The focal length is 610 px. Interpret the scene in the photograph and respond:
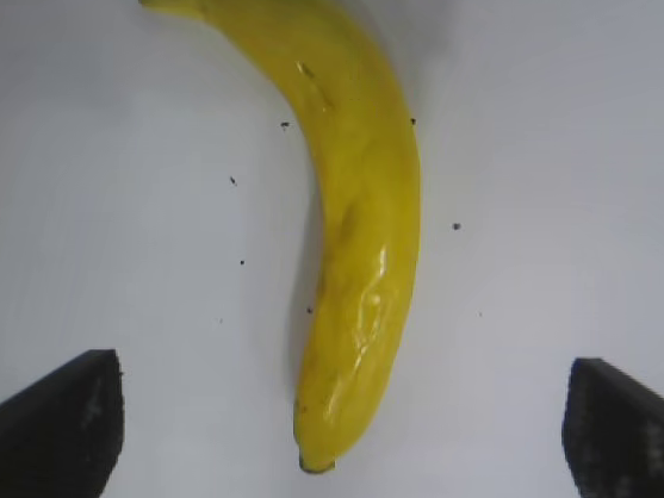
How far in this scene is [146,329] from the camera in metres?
0.253

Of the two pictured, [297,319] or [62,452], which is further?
[297,319]

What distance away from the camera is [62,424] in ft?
0.324

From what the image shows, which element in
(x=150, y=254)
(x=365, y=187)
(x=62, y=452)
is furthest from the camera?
(x=150, y=254)

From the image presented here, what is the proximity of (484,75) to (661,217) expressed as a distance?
0.087 metres

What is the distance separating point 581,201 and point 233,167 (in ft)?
0.441

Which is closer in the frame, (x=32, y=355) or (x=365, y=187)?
(x=365, y=187)

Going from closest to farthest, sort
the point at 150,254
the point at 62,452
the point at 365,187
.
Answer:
the point at 62,452 < the point at 365,187 < the point at 150,254

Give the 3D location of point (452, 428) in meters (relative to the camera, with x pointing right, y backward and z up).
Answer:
(0.050, -0.257, -0.075)

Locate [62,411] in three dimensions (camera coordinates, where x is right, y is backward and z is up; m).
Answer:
(-0.042, -0.098, -0.026)

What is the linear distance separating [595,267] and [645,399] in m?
0.148

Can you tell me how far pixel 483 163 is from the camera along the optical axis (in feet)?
0.759

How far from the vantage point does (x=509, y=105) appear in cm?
22.6

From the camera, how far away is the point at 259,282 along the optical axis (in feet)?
0.808

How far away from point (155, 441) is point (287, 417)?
5.7cm

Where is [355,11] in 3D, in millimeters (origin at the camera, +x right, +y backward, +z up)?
(9, -221, 86)

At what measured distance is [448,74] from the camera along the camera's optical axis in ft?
0.738

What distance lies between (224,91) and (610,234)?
0.158 meters

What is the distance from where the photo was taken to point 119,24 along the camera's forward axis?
0.227 m

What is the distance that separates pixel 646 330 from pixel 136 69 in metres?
0.222

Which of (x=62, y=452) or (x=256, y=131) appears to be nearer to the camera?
(x=62, y=452)

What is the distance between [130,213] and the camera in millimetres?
243

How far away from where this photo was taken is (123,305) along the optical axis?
251 mm
